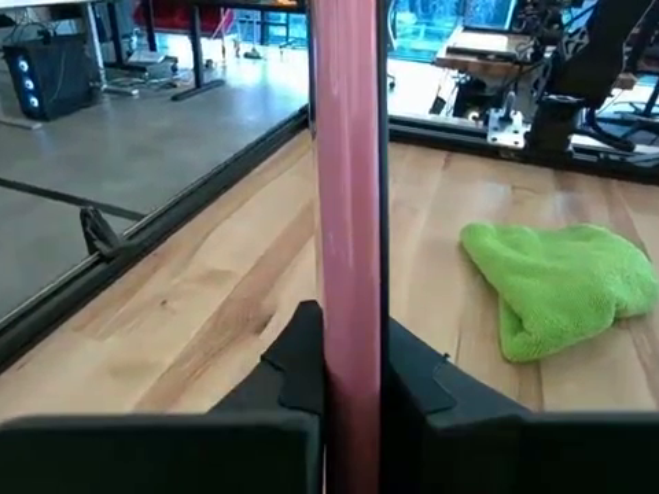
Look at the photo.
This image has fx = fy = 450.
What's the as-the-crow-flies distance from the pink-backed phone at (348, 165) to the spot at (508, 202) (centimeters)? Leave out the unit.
50.7
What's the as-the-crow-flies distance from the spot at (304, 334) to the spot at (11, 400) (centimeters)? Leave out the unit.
28.4
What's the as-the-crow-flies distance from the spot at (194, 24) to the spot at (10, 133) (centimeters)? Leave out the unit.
148.2
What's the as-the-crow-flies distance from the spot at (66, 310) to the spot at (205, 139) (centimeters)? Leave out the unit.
249.6
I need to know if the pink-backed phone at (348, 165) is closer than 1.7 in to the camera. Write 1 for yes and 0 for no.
0
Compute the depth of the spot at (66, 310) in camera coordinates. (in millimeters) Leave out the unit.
330
